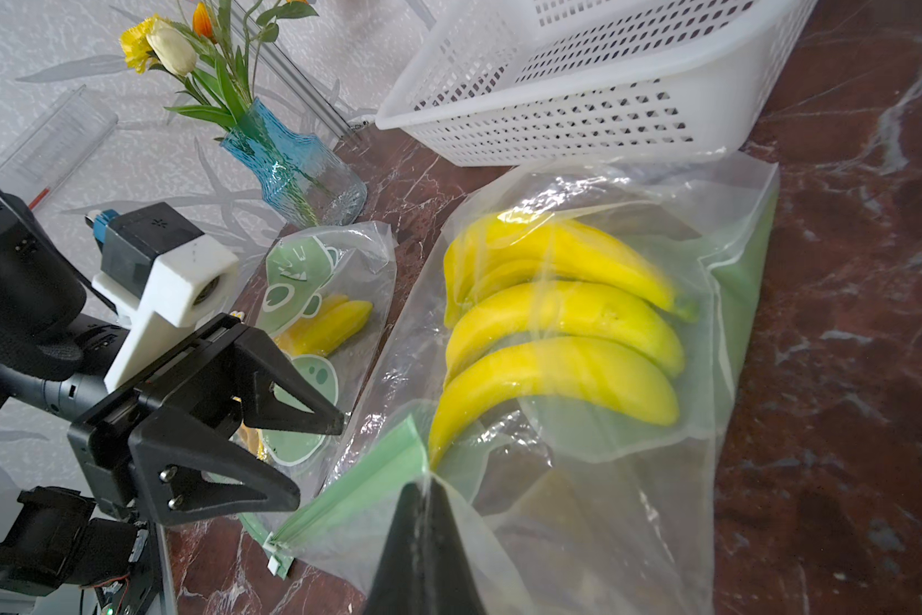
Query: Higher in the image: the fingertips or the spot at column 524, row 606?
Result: The fingertips.
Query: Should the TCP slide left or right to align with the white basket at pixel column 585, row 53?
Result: Right.
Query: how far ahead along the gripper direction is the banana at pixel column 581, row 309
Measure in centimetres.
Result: 11.4 centimetres.
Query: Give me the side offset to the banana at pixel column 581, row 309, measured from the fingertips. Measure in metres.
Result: Right 0.086 metres.
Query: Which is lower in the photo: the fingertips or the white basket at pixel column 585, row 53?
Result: The fingertips.
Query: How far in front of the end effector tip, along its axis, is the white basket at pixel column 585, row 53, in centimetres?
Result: 39.2 centimetres.
